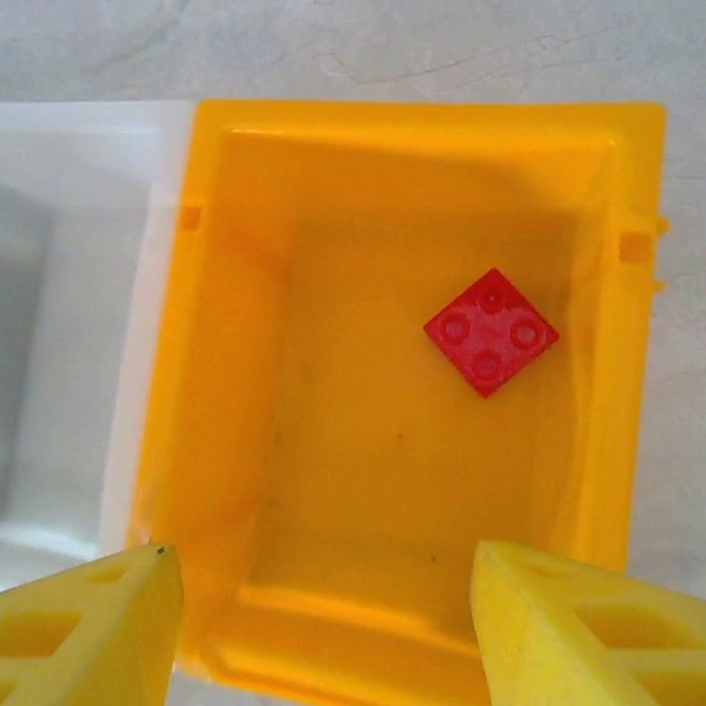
Which lateral direction increases the gripper's distance from the orange bin at 227,294?
=> Right.
Would moving the gripper ahead by 0.16 meters carry its fingertips past the orange bin at 227,294? (yes/no)
=> Yes.
